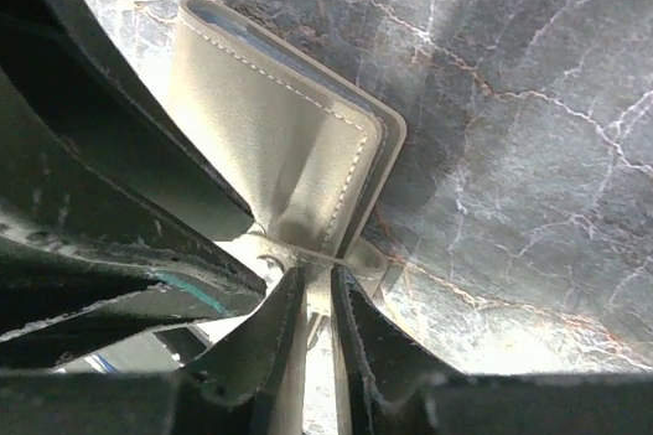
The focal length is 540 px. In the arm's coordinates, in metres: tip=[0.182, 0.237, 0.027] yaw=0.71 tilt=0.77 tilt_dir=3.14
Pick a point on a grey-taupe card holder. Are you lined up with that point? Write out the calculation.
Grey-taupe card holder: at (294, 134)
Going straight down, the gripper lands at: (351, 256)
Gap right in the image ≈ -0.010 m
Gap up in the image ≈ 0.039 m
Image right, in the arm's axes = (cos(yaw), sin(yaw)) = (cos(0.71), sin(0.71)) = (0.758, 0.652)
Image up, in the arm's axes = (-sin(yaw), cos(yaw)) = (-0.652, 0.758)
Move = gap right * image right + gap up * image up = -0.010 * (0.758, 0.652) + 0.039 * (-0.652, 0.758) = (-0.033, 0.023) m
New position = tip + move = (0.182, 0.237) + (-0.033, 0.023) = (0.149, 0.260) m
Length of the move = sqrt((-0.033)^2 + 0.023^2) = 0.040 m
Lined up (within 0.02 m)? 0.040 >= 0.02, so no
